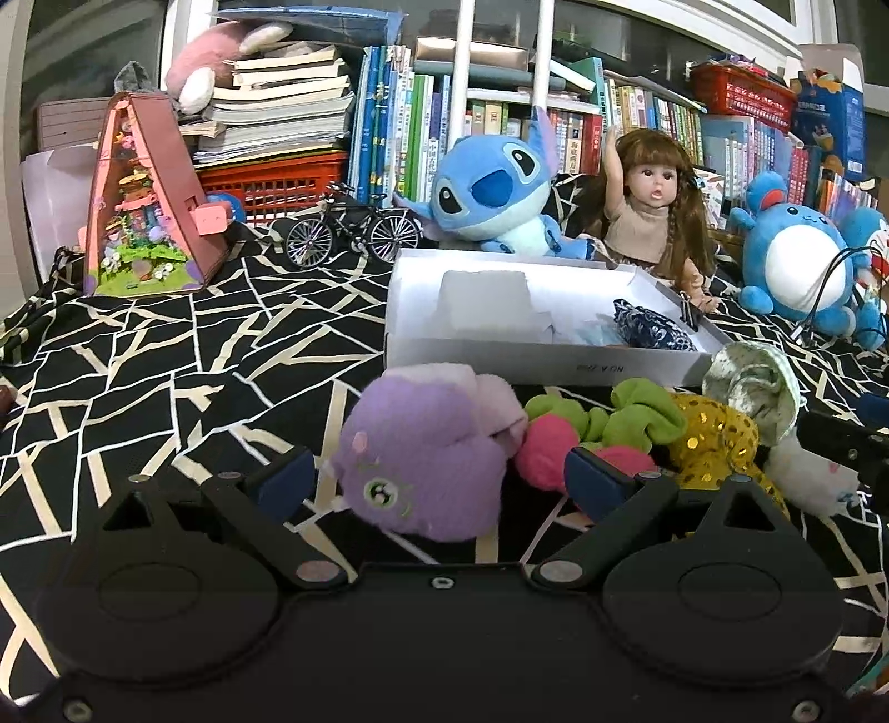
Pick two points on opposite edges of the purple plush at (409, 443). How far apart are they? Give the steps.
True size ≈ 7.4 cm
Opposite edges: (344, 423), (505, 474)
Apparent size = sqrt((505 - 344)^2 + (474 - 423)^2) = 169 px
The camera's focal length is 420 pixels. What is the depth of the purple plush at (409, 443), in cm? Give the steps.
Depth = focal length * true size / apparent size = 420 * 7.4 / 169 = 18.4 cm
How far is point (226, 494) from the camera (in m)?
0.079
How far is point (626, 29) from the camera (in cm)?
62.9
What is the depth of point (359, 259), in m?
0.529
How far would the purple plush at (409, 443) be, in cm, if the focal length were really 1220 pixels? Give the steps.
Depth = focal length * true size / apparent size = 1220 * 7.4 / 169 = 53.4 cm
